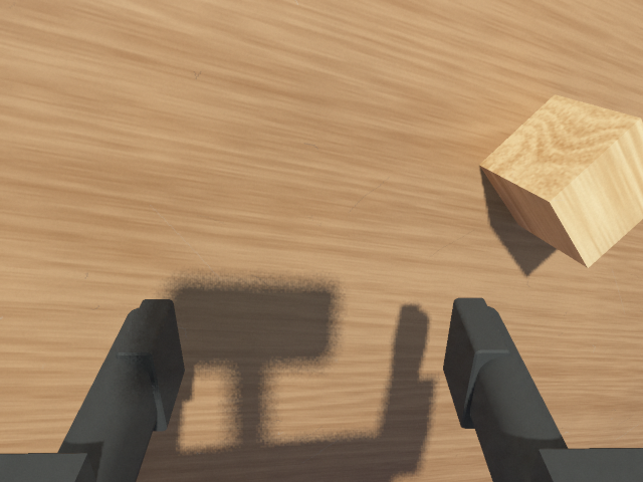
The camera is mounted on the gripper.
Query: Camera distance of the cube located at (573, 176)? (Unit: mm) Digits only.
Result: 154
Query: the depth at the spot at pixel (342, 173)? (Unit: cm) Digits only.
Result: 16.6
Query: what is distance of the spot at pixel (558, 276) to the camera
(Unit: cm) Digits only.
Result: 22.4
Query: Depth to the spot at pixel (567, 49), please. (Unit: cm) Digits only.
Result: 17.4
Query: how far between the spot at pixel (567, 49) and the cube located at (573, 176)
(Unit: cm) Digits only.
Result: 5.1
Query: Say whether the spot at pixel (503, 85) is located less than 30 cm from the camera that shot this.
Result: yes
